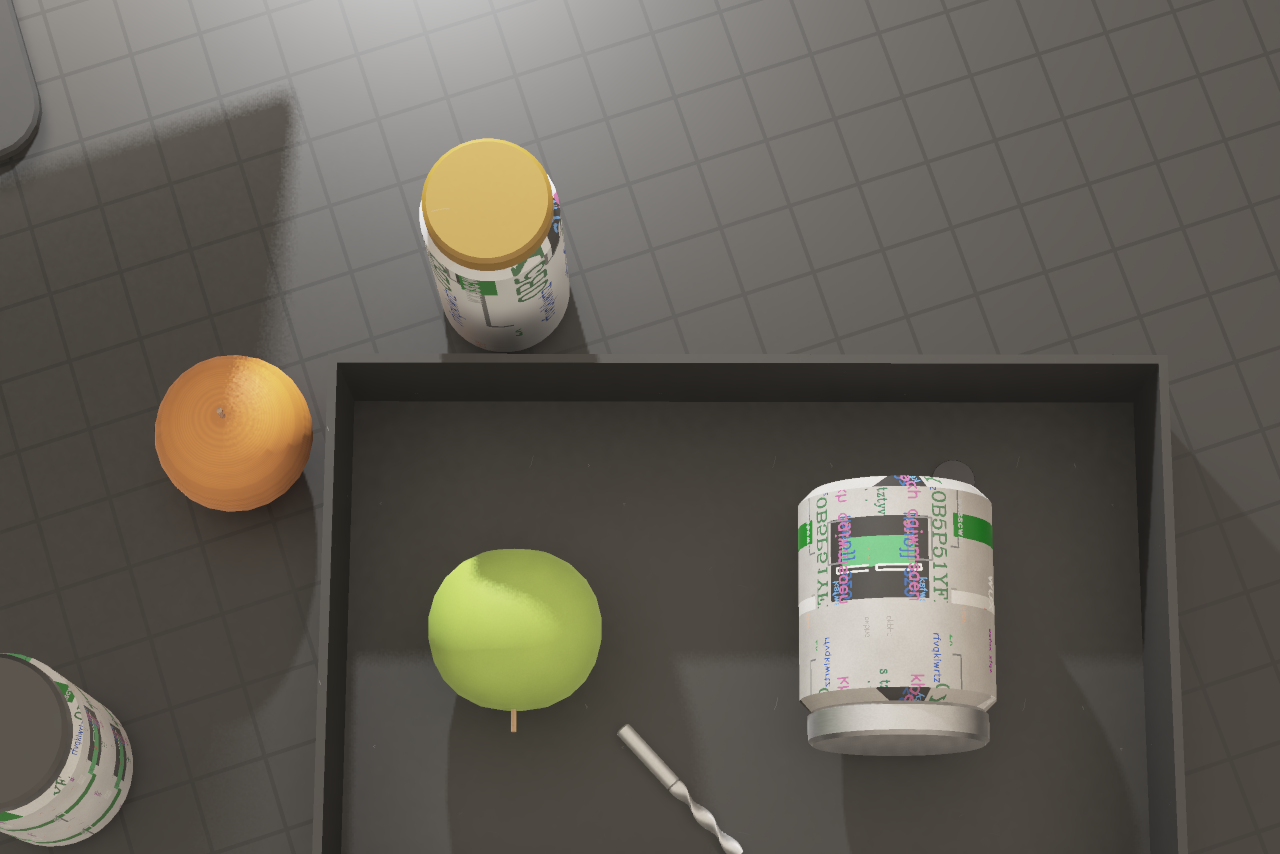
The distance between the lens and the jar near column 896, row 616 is 4.0 feet.
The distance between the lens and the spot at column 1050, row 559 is 4.3 feet.
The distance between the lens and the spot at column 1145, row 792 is 4.3 feet.
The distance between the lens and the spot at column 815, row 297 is 4.5 feet.
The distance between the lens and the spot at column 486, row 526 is 4.4 feet.
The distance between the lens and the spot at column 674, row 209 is 4.5 feet.
